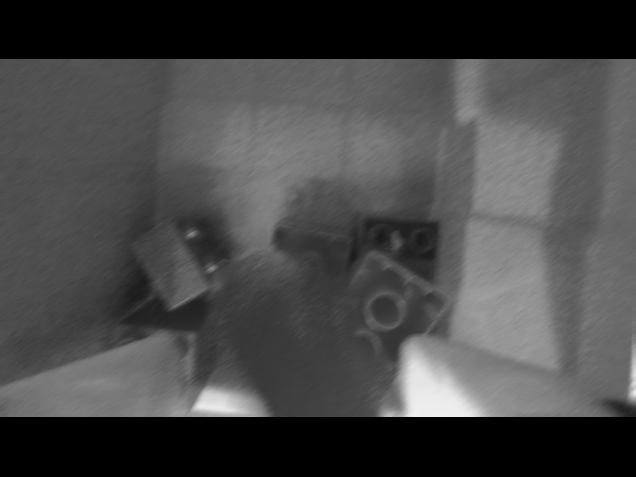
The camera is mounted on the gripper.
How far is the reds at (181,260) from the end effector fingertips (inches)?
3.5 inches.
